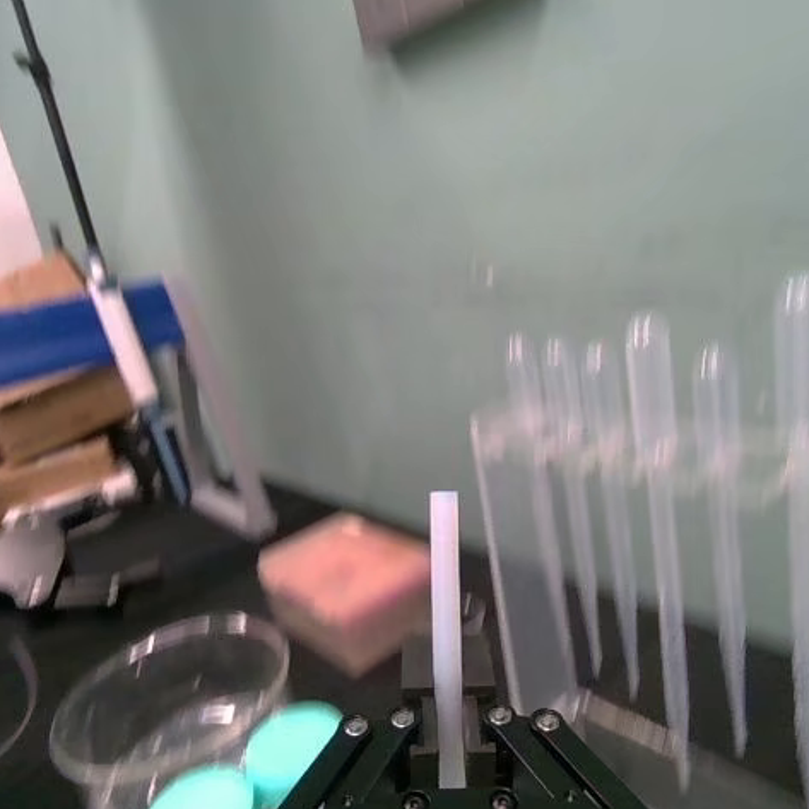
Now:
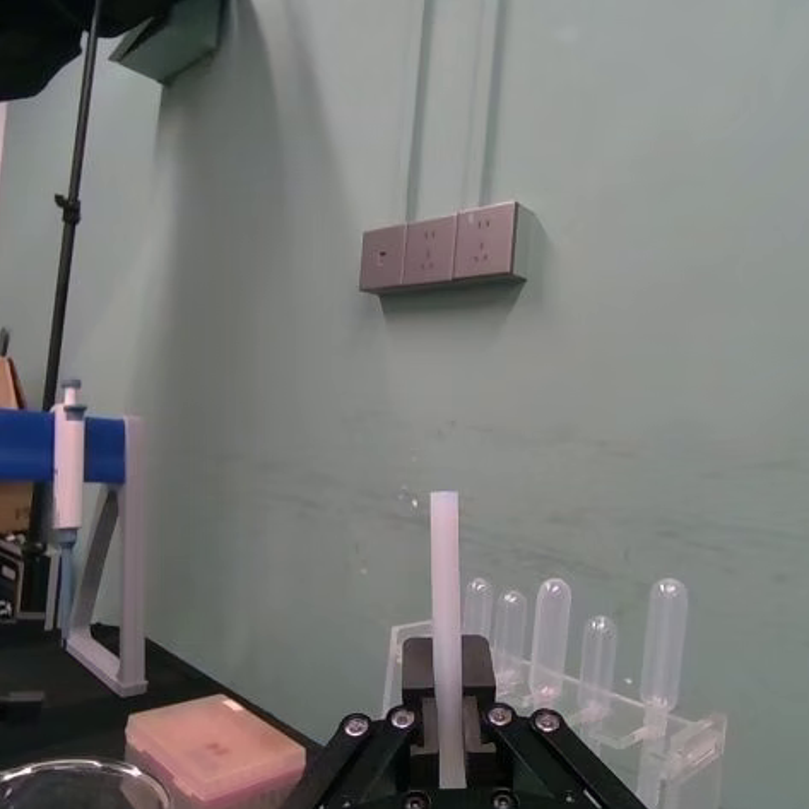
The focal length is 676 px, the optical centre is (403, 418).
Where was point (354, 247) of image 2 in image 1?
[345, 4]
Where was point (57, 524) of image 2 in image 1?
[135, 399]
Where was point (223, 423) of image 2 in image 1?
[276, 251]
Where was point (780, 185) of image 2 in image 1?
out of view
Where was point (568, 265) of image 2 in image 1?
out of view
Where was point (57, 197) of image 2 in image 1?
[16, 57]
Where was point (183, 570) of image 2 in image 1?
[290, 404]
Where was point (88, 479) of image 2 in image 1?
[150, 348]
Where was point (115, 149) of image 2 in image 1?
out of view
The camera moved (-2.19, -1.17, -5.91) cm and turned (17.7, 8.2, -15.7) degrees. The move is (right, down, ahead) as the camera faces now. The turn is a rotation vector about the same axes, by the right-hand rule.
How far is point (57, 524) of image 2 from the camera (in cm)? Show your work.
In image 1: (135, 399)
Lens distortion: small
Without the rotation = (135, 399) rotated by (-17.7, -8.2, 15.7) degrees = (-5, 522)
Disparity in x = -5 - 57 = -62 px
Pixels from centre = -5 - 403 = -408 px
Depth = (focal length * move right - pixels from centre * move ahead) / disparity = (676 * (-2.19) - (-408) * (-5.91)) / (-62) = (-1480.44 - 2411.28) / (-62) = -3891.72 / (-62) = 62.8 cm
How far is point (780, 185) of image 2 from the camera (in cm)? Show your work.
In image 1: out of view, so can't triangulate
Estimated depth ~ 62.9 cm
